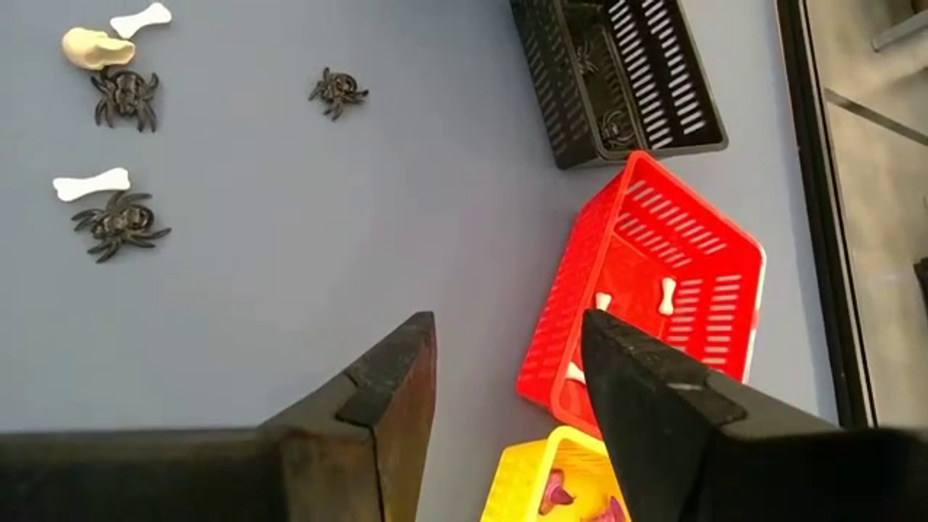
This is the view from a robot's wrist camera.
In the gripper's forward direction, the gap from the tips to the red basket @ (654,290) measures 19.2 cm.
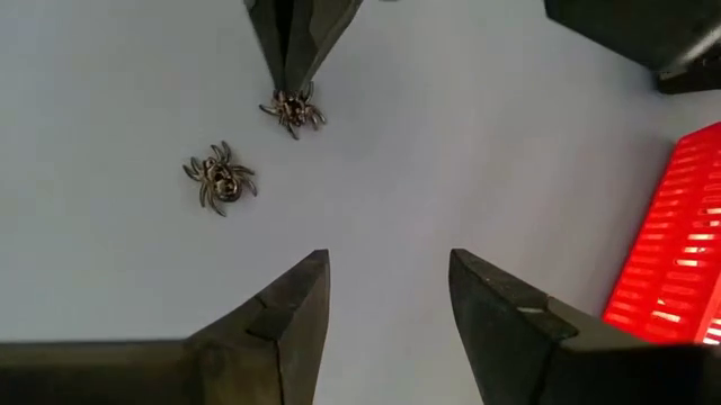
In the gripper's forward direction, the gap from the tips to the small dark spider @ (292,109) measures 8.6 cm.
